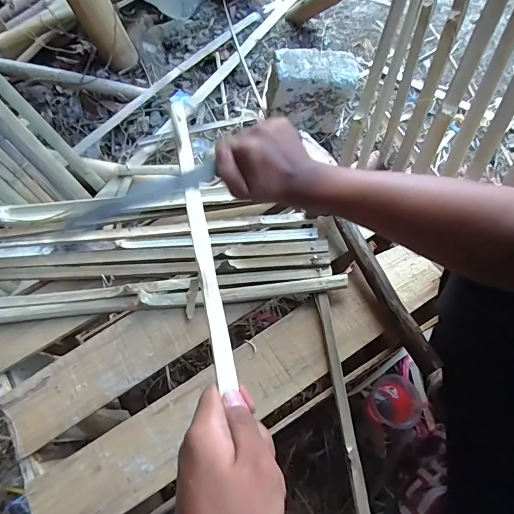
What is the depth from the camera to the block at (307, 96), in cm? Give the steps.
Edge pixels: (267, 86), (358, 86)
Real span parallel to the image plane ~ 22.7 cm
Apparent span = 358 - 267 = 91 px
Focal length ~ 380 px
Depth = focal length * real span / apparent span = 380 * 22.7 / 91 = 94.8 cm
